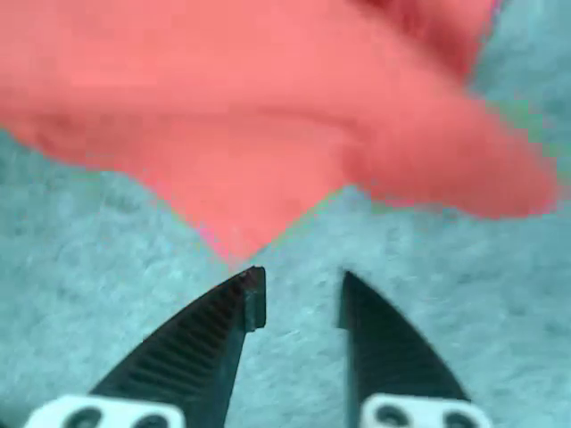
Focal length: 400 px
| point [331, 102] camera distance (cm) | 15.5 |
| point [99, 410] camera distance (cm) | 7.2 |
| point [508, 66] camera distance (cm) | 14.8 |
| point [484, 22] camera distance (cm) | 14.2 |
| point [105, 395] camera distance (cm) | 7.7 |
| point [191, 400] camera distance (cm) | 7.9 |
